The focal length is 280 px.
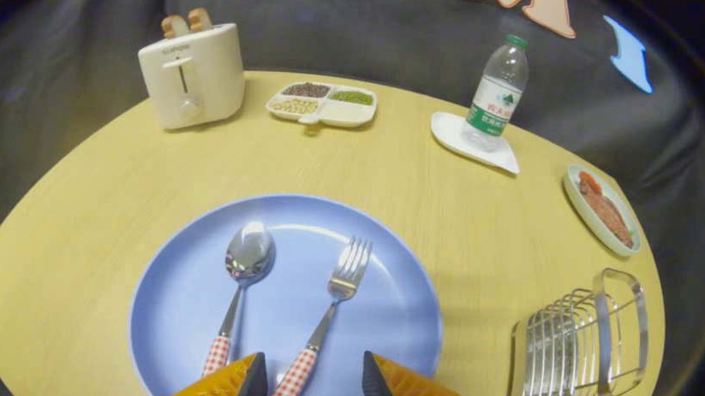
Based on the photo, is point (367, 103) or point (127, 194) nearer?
point (127, 194)

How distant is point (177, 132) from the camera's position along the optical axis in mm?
359

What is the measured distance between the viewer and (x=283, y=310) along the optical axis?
0.176m

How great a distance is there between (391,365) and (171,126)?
439mm

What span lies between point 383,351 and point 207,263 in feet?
0.503

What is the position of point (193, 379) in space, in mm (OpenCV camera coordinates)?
(-103, 131, 122)

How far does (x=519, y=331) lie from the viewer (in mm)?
178

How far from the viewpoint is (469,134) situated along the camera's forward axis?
39.8 centimetres

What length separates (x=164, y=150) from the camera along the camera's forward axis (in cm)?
32.1

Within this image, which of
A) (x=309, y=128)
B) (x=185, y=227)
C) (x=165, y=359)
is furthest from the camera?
(x=309, y=128)

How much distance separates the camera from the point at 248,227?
220 millimetres

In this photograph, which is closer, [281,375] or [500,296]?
[281,375]

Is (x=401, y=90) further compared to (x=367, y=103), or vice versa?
(x=401, y=90)

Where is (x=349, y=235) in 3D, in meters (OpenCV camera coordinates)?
(-0.003, 0.035, 0.228)

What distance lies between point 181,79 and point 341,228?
1.046 feet

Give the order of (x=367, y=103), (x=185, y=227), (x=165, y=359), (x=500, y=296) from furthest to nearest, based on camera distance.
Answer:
(x=367, y=103) → (x=500, y=296) → (x=185, y=227) → (x=165, y=359)

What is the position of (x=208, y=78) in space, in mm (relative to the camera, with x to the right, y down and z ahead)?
(-186, -201, 317)

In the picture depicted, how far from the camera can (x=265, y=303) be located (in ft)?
0.587

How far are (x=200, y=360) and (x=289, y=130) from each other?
0.329m

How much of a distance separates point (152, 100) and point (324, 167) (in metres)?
0.291

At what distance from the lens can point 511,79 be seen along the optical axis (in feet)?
1.017

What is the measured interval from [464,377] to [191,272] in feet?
0.762

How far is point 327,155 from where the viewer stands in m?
0.333
